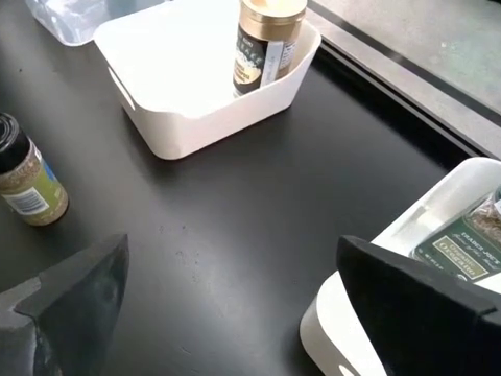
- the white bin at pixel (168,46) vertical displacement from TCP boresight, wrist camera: 7.3 cm up
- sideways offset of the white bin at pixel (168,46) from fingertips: 5.4 cm to the left
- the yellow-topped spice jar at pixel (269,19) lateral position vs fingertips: 4.4 cm to the right
